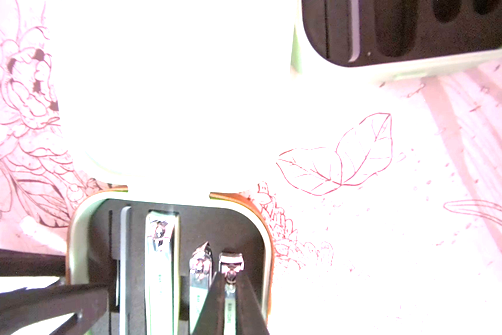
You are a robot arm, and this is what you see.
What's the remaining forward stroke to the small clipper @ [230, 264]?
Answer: 1.0 cm.
